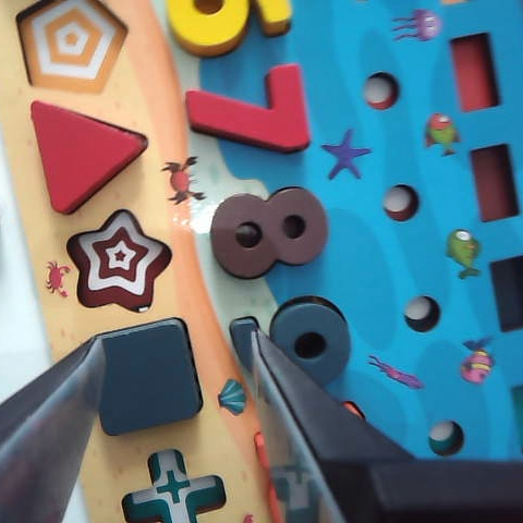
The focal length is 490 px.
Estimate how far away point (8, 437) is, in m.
0.074
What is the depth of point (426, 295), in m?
0.162
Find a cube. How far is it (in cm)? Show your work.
Location: (147, 376)
Endpoints: (133, 327), (154, 426)
Apparent span = sqrt((154 - 133)^2 + (426 - 327)^2) = 101 px
Physical span: about 3.2 cm
Distance = focal length * physical span / apparent span = 490 * 3.2 / 101 = 15.5 cm
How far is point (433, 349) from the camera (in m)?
0.162
